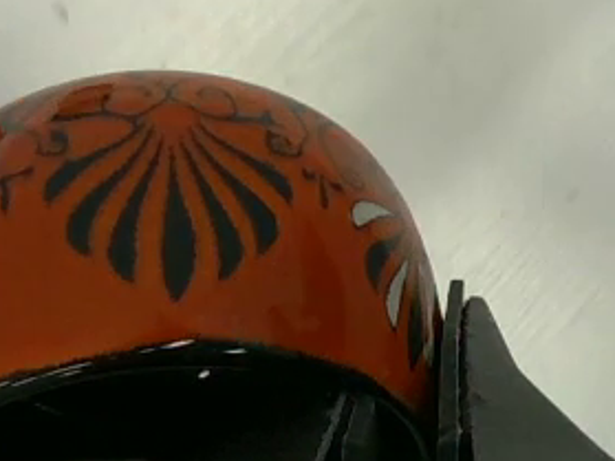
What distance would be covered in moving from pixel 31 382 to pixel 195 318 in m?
0.02

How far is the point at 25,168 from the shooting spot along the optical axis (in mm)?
108

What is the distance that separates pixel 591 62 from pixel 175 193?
10.08 inches

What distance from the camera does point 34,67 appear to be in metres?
0.31

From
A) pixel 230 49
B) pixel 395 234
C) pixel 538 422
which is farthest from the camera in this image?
pixel 230 49

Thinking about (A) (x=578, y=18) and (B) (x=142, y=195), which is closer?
(B) (x=142, y=195)

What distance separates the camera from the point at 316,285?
0.343ft

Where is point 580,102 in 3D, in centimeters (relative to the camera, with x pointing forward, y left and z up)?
(31.9, -10.5, 4.9)

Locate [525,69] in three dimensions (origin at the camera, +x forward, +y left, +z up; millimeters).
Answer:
(318, -83, 61)

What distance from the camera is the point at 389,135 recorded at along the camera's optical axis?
31.5cm

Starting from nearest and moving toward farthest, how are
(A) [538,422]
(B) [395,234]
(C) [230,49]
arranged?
1. (A) [538,422]
2. (B) [395,234]
3. (C) [230,49]

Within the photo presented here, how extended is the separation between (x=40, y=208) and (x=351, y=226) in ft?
0.12

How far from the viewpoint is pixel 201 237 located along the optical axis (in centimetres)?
10.2

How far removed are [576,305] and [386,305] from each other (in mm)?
227

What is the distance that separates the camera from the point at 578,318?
0.32 m

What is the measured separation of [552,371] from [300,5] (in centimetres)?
16.5

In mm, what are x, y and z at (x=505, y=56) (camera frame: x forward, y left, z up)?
(318, -75, 66)

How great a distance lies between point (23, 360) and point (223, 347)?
0.02 m

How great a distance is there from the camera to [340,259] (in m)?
0.11

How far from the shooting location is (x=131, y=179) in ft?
0.35

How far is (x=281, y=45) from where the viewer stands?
1.027 ft

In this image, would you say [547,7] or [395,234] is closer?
[395,234]
